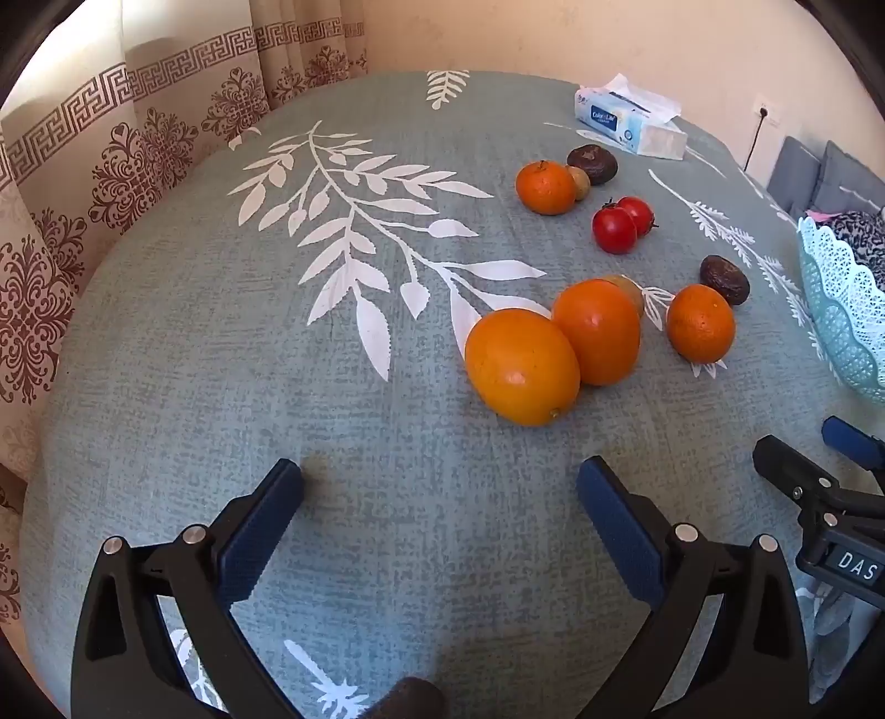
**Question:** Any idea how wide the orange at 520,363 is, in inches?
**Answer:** ~1.4in.

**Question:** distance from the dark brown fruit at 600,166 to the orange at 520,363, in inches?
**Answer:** ~8.4in.

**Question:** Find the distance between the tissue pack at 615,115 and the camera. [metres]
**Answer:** ~0.267m.

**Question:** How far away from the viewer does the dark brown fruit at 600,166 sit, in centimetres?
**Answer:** ~21.1cm.

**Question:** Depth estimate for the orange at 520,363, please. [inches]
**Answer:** ~4.1in.

